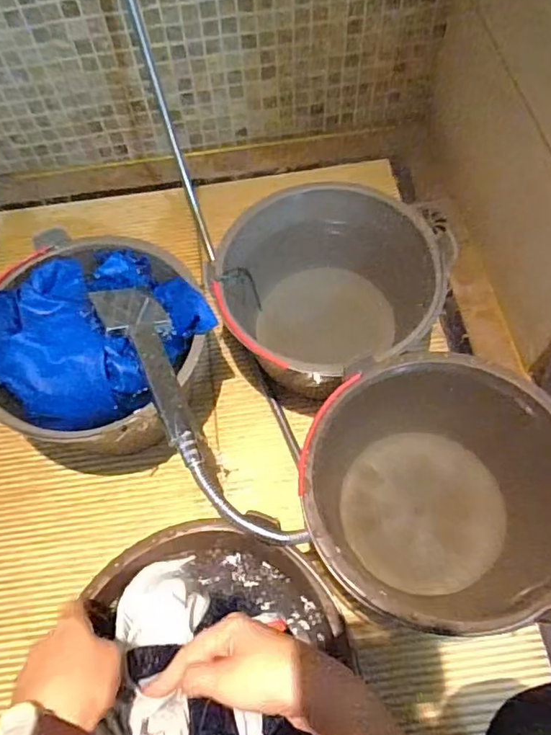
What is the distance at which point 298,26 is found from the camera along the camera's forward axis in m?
0.88

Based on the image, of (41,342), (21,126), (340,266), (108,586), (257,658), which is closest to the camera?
(257,658)

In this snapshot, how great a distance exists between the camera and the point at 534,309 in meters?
0.78

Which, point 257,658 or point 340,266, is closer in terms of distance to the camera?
point 257,658

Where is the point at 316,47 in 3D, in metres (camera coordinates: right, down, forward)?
(0.065, -0.516, 0.911)

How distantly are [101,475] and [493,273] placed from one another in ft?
2.17

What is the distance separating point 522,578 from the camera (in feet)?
1.98

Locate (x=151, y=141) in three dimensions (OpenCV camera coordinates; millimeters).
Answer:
(-227, -411, 1016)

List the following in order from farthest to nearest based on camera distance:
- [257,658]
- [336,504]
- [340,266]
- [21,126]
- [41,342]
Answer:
[21,126], [340,266], [336,504], [41,342], [257,658]

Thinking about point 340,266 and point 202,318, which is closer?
point 202,318

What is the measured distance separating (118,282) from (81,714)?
1.598 feet

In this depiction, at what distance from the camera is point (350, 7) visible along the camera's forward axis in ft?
2.84

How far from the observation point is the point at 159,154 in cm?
103.5

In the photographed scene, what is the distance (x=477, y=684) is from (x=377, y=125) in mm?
945

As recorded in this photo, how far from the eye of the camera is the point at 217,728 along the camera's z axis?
422 mm

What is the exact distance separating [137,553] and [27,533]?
0.28 metres

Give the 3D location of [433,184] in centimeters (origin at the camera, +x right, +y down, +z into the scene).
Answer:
(27.4, -31.6, 97.9)

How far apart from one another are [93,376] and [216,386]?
0.24m

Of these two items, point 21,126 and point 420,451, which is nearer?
point 420,451

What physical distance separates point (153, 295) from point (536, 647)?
62.0 centimetres

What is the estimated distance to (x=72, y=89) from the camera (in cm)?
90.8

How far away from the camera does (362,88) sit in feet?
3.27

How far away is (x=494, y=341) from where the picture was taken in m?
0.87
